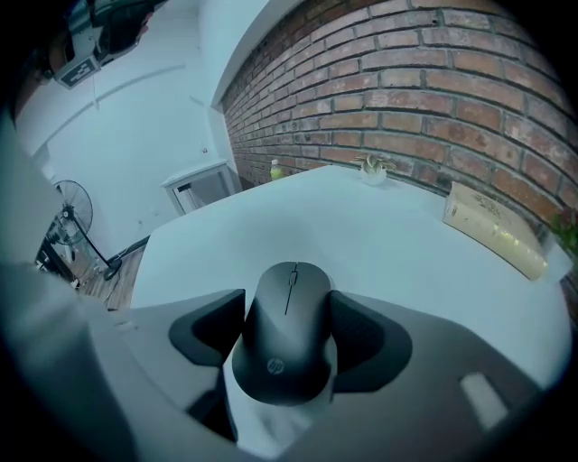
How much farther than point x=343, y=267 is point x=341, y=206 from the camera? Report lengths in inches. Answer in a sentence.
The depth of point x=341, y=206 exceeds that of point x=343, y=267 by 4 in.
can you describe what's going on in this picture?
a gripper is holding a dark hp computer mouse over a white table. there's a small potted plant and a yellowish package toward the back and right of the table, with a brick wall behind. off to the left is a white wall and a fan on the floor.
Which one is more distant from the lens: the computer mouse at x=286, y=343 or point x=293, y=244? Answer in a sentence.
Of the computer mouse at x=286, y=343 and point x=293, y=244, the more remote from the camera is point x=293, y=244.
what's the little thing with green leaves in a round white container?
a small potted plant
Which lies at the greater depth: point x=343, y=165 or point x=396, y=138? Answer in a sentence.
Checking point x=343, y=165 against point x=396, y=138, the farther from the camera turns out to be point x=343, y=165.
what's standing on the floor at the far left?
a black fan on a stand
